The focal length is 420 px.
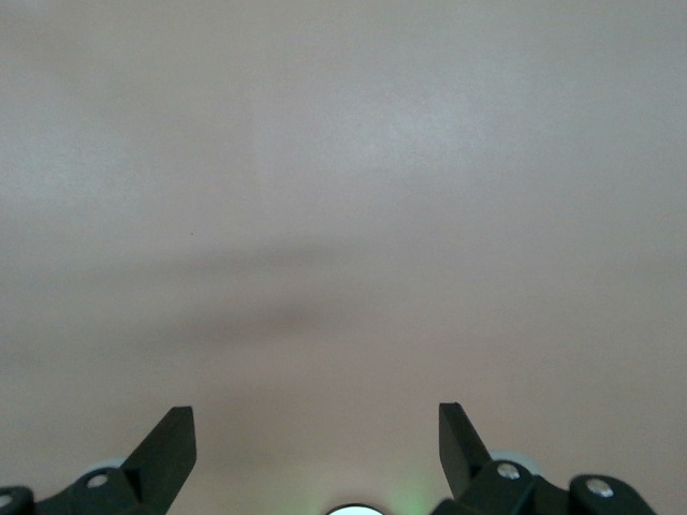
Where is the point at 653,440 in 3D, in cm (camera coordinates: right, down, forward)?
(51.3, 30.3, 68.8)

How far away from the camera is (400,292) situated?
2.096ft

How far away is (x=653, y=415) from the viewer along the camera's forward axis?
2.230 ft

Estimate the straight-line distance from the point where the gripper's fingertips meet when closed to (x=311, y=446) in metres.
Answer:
0.580

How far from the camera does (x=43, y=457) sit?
67.8 centimetres

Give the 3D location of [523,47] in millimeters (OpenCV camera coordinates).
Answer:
(249, -297, 578)

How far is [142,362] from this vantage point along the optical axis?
2.145 ft

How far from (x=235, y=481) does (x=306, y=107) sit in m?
0.613

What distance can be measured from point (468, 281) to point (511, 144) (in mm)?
211

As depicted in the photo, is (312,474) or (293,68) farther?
(312,474)

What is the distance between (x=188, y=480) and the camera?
692 mm

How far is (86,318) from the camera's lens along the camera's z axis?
0.639 metres

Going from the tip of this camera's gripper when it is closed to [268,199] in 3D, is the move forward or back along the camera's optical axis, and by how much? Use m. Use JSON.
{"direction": "forward", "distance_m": 0.448}

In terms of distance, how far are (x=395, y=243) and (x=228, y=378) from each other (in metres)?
0.341

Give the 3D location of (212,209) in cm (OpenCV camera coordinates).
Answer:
(-19.9, -7.3, 61.4)

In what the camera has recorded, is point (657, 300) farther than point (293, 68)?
Yes

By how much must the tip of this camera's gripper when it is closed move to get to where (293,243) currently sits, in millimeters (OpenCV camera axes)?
(-68, -84, 460)

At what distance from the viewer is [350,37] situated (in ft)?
1.882

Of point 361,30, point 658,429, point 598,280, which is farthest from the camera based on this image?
point 658,429

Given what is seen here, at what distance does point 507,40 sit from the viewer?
576mm

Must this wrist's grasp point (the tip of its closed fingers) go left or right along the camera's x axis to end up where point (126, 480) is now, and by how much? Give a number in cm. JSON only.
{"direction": "left", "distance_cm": 4.7}

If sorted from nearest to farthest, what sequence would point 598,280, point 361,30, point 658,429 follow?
point 361,30 → point 598,280 → point 658,429

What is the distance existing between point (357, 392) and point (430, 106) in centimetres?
45.0

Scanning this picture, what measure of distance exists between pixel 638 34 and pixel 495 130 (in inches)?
9.15

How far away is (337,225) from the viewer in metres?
0.620

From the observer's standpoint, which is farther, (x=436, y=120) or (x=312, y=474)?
(x=312, y=474)

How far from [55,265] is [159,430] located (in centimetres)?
62.7
